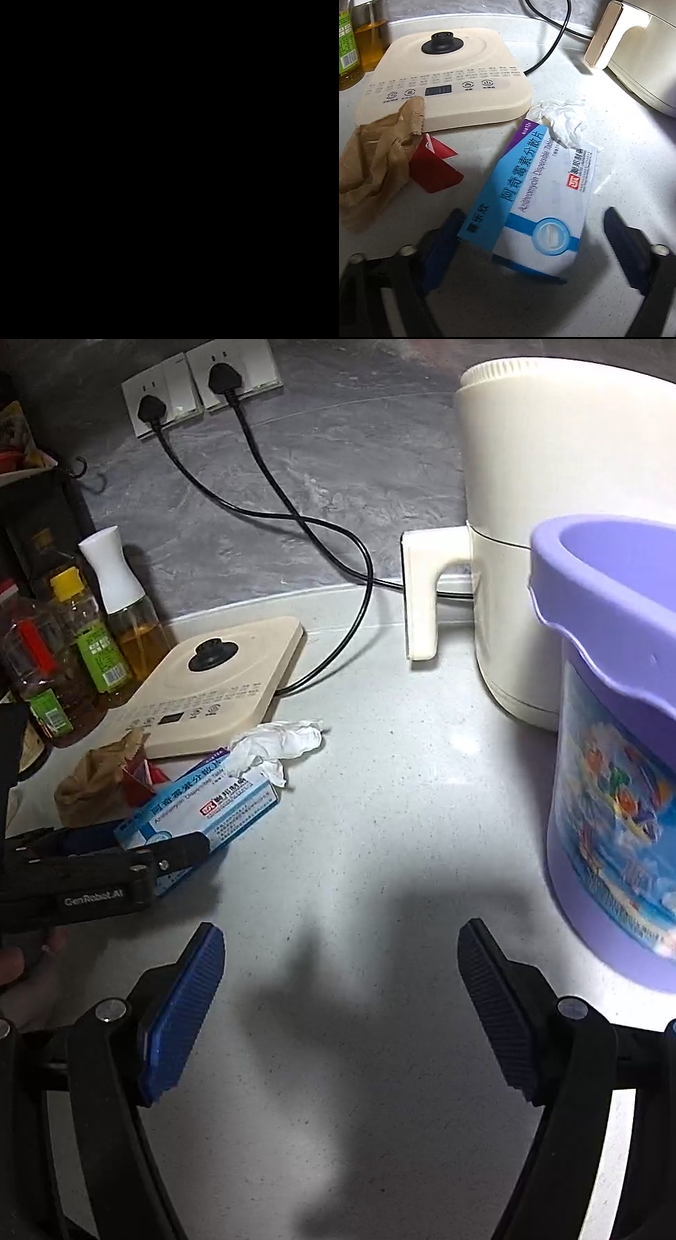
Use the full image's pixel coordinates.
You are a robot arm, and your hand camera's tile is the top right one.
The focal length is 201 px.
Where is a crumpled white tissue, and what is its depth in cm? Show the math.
Pixel: (563, 118)
Opposite edges: (536, 122), (585, 124)
Apparent size = sqrt((585 - 536)**2 + (124 - 122)**2) = 49 px
Actual size ~ 3.9 cm
Depth = focal length * actual size / apparent size = 201 * 3.9 / 49 = 16.0 cm
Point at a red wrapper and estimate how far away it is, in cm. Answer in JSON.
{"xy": [434, 163], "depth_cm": 13.6}
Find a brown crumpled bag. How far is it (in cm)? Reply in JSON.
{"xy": [378, 163], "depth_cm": 9.8}
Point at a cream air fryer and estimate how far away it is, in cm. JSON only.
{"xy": [673, 30], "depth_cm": 17.3}
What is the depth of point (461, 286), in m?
0.093
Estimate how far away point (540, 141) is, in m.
0.144
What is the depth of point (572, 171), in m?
0.133
